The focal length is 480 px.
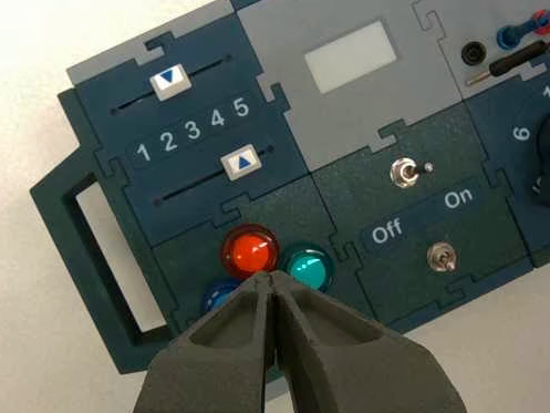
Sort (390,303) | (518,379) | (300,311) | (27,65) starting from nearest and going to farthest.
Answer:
(300,311) → (390,303) → (27,65) → (518,379)

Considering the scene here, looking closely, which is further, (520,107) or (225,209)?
(520,107)

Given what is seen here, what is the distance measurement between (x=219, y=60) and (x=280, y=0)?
0.05 metres

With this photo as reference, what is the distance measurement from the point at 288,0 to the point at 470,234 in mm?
171

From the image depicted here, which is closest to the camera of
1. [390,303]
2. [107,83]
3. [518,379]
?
[107,83]

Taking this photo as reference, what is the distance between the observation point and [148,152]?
26.3 cm

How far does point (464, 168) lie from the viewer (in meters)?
0.29

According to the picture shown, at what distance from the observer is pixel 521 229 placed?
0.29 m

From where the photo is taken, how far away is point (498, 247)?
292 millimetres

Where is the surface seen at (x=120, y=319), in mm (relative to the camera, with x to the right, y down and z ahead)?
(-88, 64, 265)

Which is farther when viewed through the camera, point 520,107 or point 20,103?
point 20,103

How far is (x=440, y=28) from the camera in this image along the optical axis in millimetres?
282

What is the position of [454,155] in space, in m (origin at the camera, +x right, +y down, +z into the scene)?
(0.103, -0.030, 0.286)

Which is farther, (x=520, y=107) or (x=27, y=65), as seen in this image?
(x=27, y=65)

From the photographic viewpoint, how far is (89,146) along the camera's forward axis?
0.26 meters

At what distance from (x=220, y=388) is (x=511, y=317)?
0.38 meters

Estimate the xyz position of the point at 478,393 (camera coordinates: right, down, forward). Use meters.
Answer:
(0.160, 0.148, 0.389)

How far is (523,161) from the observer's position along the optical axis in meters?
0.29

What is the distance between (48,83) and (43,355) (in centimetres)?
20.2

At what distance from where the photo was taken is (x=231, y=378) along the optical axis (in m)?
0.08

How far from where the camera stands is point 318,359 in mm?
87

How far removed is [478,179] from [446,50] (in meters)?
0.08

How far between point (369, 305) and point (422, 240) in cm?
4.8
